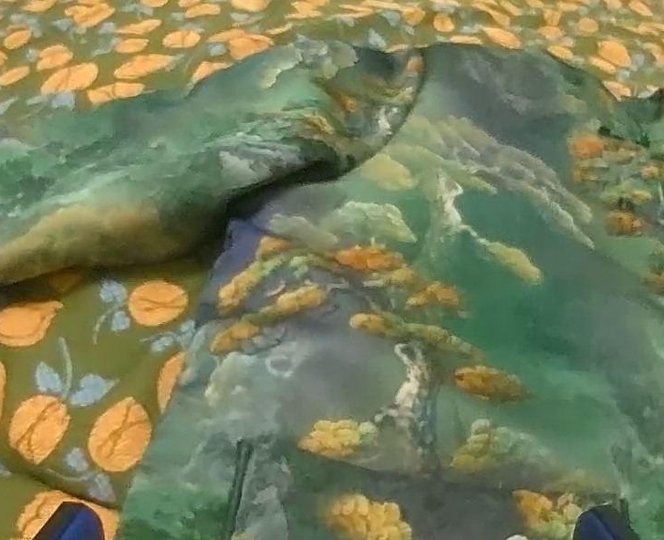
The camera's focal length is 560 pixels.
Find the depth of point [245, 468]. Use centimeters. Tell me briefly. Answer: Relative to the camera, point [245, 468] sits at a depth of 16.6 centimeters.
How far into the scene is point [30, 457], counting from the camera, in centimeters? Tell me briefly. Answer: From where the picture was taken, point [30, 457] is about 19.0 centimeters away.
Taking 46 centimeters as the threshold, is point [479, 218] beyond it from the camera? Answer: No.
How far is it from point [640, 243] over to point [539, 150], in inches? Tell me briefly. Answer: Point [640, 243] and point [539, 150] are 3.4 inches apart.
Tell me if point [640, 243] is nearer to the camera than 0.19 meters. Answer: No.
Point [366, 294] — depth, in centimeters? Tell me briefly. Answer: The camera sees point [366, 294] at a depth of 22.2 centimeters.
